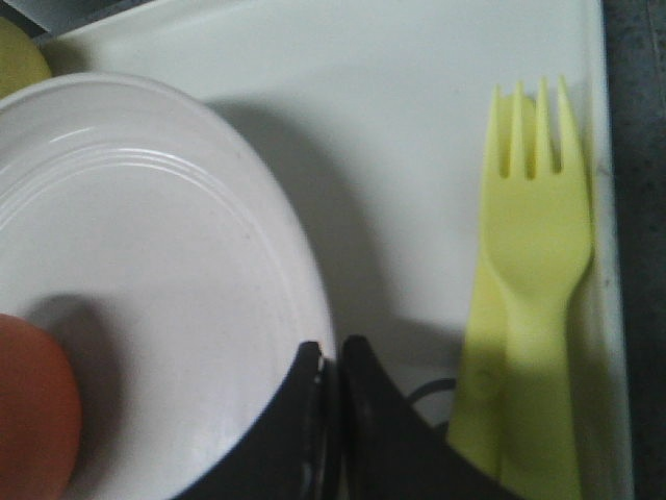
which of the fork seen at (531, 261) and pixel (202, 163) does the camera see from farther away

pixel (202, 163)

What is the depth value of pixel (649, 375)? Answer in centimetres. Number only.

11.3

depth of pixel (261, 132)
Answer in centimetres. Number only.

18.9

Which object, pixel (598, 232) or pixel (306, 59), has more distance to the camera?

pixel (306, 59)

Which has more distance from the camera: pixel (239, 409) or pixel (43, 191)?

pixel (43, 191)

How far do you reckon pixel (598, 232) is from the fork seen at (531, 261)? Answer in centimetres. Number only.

1.5

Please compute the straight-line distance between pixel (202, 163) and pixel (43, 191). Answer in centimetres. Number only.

7.2

